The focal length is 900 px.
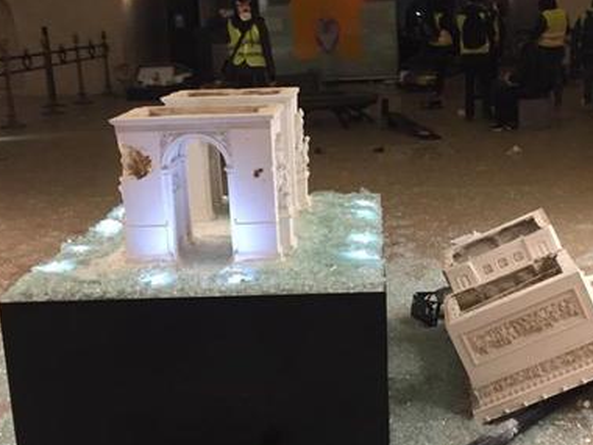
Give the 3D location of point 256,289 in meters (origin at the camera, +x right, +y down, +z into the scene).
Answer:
(-0.12, 0.20, 2.64)

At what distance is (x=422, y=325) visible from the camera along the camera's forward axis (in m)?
3.97

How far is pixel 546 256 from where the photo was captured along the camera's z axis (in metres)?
3.06

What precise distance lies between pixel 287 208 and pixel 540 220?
3.49ft

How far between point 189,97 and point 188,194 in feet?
1.63

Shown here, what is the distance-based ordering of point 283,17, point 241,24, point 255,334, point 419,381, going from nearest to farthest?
point 255,334, point 419,381, point 241,24, point 283,17

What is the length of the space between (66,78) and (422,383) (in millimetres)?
13636

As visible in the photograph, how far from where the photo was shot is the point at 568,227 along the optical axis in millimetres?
5518

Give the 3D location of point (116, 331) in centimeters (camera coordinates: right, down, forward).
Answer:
(-53, 33, 270)

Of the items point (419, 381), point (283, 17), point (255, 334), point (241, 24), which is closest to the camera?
point (255, 334)

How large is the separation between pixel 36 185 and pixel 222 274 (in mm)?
5392

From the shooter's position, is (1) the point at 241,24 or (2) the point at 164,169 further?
(1) the point at 241,24

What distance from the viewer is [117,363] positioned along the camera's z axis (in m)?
2.73

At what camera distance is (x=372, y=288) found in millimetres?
2601

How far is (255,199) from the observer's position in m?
2.80

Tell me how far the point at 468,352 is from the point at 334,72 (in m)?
14.1

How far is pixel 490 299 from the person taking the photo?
311 centimetres

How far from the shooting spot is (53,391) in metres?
2.77

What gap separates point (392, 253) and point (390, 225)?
683 millimetres

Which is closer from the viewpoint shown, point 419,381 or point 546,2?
point 419,381

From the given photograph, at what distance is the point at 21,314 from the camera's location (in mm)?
2697

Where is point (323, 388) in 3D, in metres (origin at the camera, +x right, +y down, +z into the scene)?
(0.08, 0.50, 2.69)

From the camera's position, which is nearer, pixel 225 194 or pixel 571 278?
pixel 571 278
